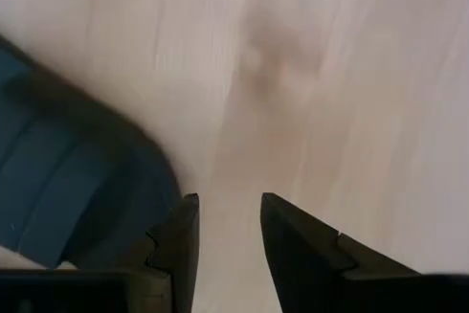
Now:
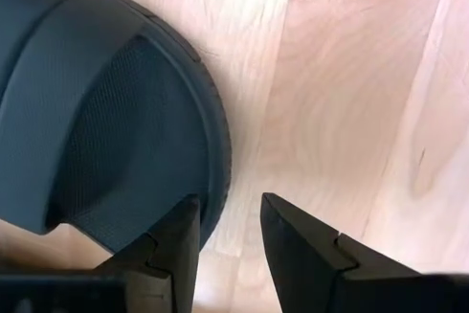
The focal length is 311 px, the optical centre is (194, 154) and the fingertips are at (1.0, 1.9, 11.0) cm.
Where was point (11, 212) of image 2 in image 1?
[36, 253]
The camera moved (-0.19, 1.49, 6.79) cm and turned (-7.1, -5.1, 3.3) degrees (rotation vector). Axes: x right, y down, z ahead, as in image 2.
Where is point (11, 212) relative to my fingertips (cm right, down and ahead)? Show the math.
In image 1: (36, 253)
Lens distortion: small
With the camera's turn undone = (36, 253) rotated by (7.1, 5.1, -3.3) degrees = (78, 217)
Parallax in x = 78 - 11 = 67 px
Pixels from centre = 78 - 194 = -116 px
Depth = (focal length * move right - pixels from centre * move ahead) / parallax = (311 * (-0.19) - (-116) * 6.79) / 67 = (-59.09 - (-787.64)) / 67 = 728.55 / 67 = 10.9 cm
Right of the camera = (x - centre x) * depth / focal length = (11 - 194) * 10.9 / 311 = -6.4 cm
Down from the camera = (y - centre y) * depth / focal length = (212 - 154) * 10.9 / 311 = 2.0 cm
From the fingertips = (right, down, depth) - fingertips = (-6.4, 2.0, 10.9) - (1.0, 1.9, 11.0) = (-7.4, 0.1, -0.1) cm
Between the fingers? no
